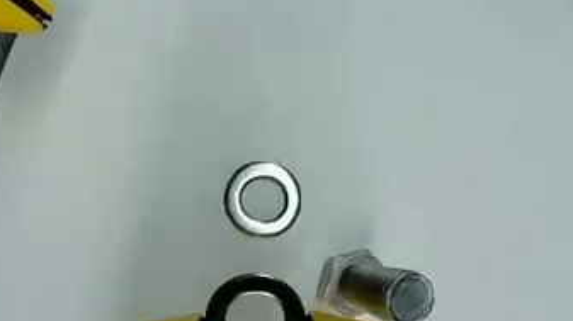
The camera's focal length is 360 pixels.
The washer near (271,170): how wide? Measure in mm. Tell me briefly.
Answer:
A grasp on the washer near (271,170) requires a jaw opening of about 36 millimetres.
